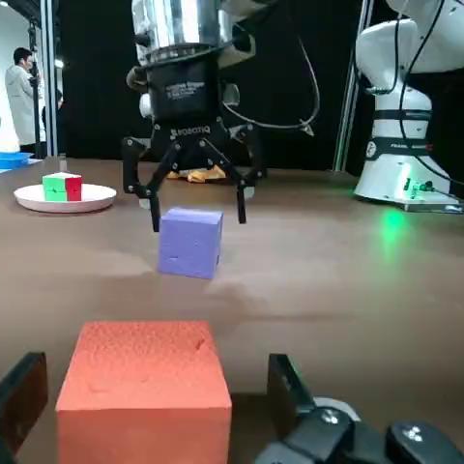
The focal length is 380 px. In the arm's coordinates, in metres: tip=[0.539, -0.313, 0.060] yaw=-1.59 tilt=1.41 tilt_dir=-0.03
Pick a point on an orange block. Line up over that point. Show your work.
Orange block: pixel (144, 388)
Spot straight below the gripper: (159, 358)
Gap right in the image ≈ -0.005 m
Gap up in the image ≈ -0.019 m
Image right, in the arm's axes = (cos(yaw), sin(yaw)) = (cos(-1.59), sin(-1.59)) = (-0.019, -1.000)
Image up, in the arm's axes = (-sin(yaw), cos(yaw)) = (1.000, -0.019)
Move = gap right × image right + gap up × image up = -0.005 × (-0.019, -1.000) + (-0.019) × (1.000, -0.019) = (-0.019, 0.005) m
Goal = tip + move = (0.539, -0.313) + (-0.019, 0.005) = (0.520, -0.308) m
Distance to move = √((-0.019)² + 0.005²) = 0.01965 m
Lined up before the move (within 0.02 m)? 0.01965 < 0.02, so yes
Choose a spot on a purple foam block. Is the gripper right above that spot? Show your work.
Purple foam block: pixel (189, 243)
Spot straight below the gripper: (159, 358)
Gap right in the image ≈ 0.016 m
Gap up in the image ≈ 0.237 m
Image right, in the arm's axes = (cos(yaw), sin(yaw)) = (cos(-1.59), sin(-1.59)) = (-0.019, -1.000)
Image up, in the arm's axes = (-sin(yaw), cos(yaw)) = (1.000, -0.019)
Move = gap right × image right + gap up × image up = 0.016 × (-0.019, -1.000) + 0.237 × (1.000, -0.019) = (0.237, -0.021) m
Goal = tip + move = (0.539, -0.313) + (0.237, -0.021) = (0.776, -0.334) m
Distance to move = √(0.237² + (-0.021)²) = 0.238 m
Lined up (within 0.02 m)? 0.238 ≥ 0.02, so no
